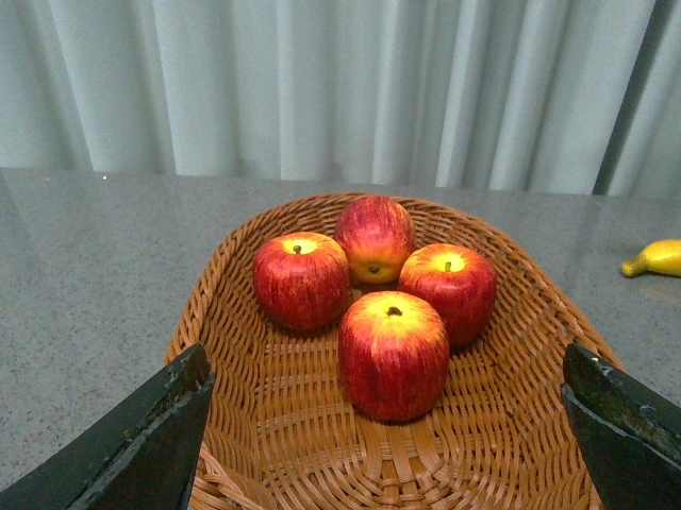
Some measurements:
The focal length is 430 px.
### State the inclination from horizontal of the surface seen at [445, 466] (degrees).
2

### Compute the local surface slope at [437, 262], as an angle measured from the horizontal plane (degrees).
10

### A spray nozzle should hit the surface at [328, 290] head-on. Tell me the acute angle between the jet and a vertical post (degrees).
82

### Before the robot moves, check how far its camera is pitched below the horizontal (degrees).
29

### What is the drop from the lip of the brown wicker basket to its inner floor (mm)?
56

